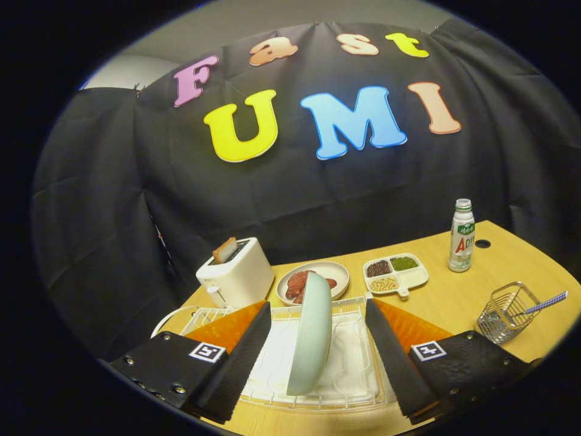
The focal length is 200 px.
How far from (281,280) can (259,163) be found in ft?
1.52

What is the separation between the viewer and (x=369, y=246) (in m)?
0.69

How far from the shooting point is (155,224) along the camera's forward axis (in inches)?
31.68

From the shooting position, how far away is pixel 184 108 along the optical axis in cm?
68.7

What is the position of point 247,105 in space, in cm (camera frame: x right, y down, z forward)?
(-19.1, -50.7, 65.6)

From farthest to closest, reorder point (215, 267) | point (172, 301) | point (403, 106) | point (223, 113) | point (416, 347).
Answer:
1. point (172, 301)
2. point (223, 113)
3. point (403, 106)
4. point (215, 267)
5. point (416, 347)

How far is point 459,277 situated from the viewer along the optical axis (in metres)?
0.30

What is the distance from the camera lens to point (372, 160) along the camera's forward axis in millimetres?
625

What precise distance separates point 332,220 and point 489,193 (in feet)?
2.48

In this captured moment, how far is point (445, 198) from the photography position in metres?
0.60

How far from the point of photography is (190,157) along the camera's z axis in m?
0.72

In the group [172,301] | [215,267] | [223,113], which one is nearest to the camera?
[215,267]

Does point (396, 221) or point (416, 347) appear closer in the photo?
point (416, 347)

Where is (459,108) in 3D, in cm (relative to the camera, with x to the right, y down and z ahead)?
(71.0, -58.6, 49.3)

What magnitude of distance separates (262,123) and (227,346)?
757 millimetres

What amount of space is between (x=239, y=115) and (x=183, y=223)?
56.2cm

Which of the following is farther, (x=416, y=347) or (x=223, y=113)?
(x=223, y=113)

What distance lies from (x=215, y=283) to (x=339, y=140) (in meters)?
0.62

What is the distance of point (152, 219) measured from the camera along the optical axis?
0.79 meters

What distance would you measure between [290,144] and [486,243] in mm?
740

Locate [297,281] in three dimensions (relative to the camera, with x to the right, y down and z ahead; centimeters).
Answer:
(1.4, 19.1, 49.4)

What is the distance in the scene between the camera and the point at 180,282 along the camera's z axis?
863mm

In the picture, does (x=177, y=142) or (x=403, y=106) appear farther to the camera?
(x=177, y=142)
